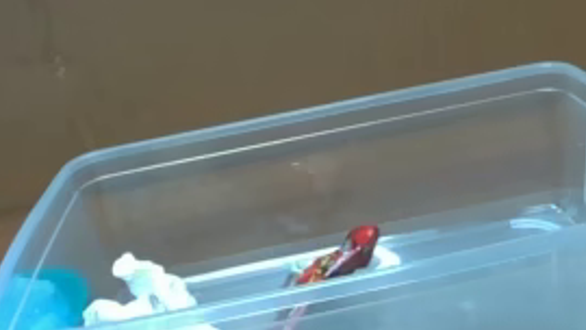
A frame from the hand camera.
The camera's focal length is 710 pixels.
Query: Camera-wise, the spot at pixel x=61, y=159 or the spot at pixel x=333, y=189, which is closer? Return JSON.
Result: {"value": "spot at pixel x=333, y=189"}
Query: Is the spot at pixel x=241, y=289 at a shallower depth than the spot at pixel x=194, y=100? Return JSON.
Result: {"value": true}
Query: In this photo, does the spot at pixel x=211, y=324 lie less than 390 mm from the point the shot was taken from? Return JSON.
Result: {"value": true}
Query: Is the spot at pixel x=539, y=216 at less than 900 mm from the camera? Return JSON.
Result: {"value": true}
